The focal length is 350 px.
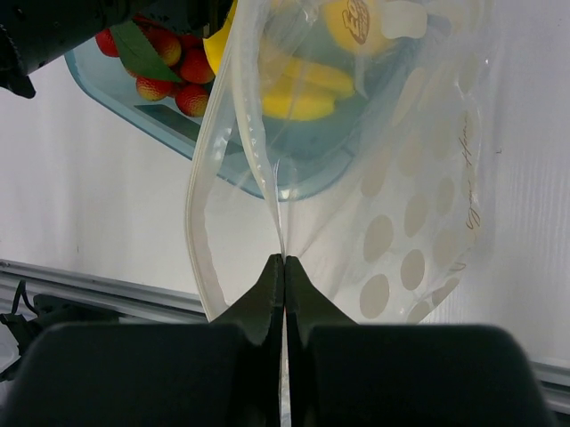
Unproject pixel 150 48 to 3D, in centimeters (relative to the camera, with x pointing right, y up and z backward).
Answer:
(-12.9, 15.7, -32.2)

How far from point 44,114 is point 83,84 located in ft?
0.71

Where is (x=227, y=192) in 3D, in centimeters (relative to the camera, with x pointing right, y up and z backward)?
(-7.1, 2.9, -40.9)

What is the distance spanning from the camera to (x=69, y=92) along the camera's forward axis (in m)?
0.51

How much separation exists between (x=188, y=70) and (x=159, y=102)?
0.05 meters

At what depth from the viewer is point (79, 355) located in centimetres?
3.3

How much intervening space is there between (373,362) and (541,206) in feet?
1.13

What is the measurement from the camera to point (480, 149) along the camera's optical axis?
1.001 ft

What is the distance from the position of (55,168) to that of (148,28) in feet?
1.08

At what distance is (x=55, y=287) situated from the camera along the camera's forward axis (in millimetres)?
596

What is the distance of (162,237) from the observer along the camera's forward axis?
48.0 cm

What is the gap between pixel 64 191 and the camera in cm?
54.7

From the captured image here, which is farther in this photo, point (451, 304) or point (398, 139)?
point (451, 304)

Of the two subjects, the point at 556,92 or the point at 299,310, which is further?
the point at 556,92

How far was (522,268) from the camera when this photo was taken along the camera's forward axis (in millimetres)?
315

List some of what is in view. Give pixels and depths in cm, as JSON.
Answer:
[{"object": "zip-top bag", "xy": [419, 213], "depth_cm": 30.1}]

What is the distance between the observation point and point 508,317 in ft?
1.07

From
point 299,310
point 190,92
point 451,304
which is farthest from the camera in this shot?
point 190,92
